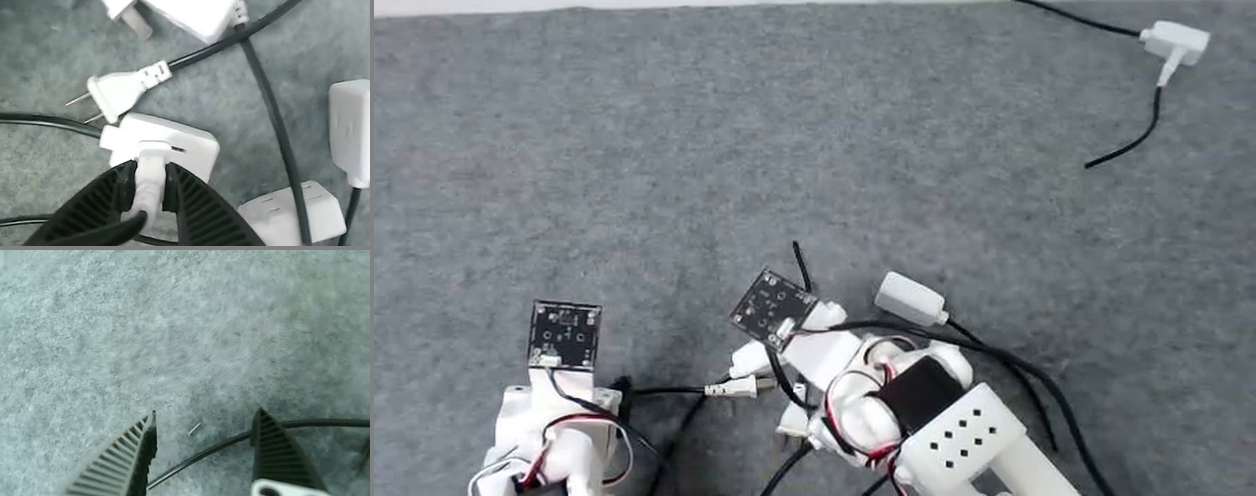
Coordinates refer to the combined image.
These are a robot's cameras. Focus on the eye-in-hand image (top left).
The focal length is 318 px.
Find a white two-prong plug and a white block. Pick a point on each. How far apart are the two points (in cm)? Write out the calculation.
White two-prong plug: at (150, 160), depth ≈ 13.4 cm
White block: at (362, 127), depth ≈ 15.4 cm
Offset in the image plane ≈ 10.2 cm
Depth offset = 15.4 - 13.4 = 2.0 cm
Distance = √(offset in the image plane² + depth offset²) = √(10.2² + 2.0²) = 10.4 cm
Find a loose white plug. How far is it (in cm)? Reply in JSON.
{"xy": [118, 91], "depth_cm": 15.8}
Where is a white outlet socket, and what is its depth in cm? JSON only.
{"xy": [173, 146], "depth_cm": 15.9}
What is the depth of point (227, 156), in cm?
17.8
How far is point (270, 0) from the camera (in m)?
0.161
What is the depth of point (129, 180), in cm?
11.9
